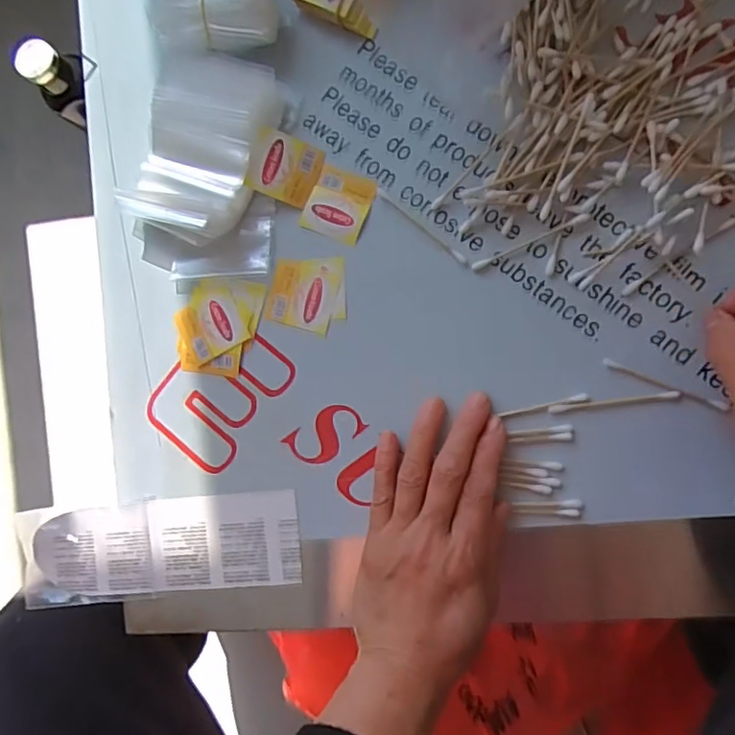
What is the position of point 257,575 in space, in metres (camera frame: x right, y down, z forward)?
(-0.071, 0.133, 0.372)

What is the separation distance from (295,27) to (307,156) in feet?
0.281

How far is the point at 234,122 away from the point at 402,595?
11.91 inches

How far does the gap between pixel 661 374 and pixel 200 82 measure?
0.330m

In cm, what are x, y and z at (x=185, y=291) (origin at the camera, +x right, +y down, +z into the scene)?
(-12.1, -5.1, 38.6)

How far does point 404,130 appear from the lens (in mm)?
363

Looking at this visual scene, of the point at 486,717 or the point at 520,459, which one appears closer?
the point at 520,459

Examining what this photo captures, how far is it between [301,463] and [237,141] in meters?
0.209

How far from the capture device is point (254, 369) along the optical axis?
37.5 centimetres

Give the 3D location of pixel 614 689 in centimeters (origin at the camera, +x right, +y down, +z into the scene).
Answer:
(23.8, 31.0, 55.8)

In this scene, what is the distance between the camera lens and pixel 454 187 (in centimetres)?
35.5

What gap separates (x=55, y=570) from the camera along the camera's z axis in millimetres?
397

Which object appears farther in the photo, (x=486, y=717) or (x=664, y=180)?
(x=486, y=717)

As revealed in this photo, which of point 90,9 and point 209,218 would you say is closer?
point 209,218

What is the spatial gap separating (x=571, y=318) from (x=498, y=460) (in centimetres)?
9.4

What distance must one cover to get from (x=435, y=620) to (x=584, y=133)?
28.5 centimetres

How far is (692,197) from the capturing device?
314 mm

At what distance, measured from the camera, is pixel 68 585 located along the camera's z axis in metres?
0.391

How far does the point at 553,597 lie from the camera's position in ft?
2.362

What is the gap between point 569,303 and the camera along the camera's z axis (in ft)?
1.121

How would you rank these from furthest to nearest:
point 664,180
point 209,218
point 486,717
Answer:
point 486,717
point 209,218
point 664,180

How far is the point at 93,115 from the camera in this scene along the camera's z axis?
0.401 m

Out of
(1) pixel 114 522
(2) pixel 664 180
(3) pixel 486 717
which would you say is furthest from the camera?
(3) pixel 486 717
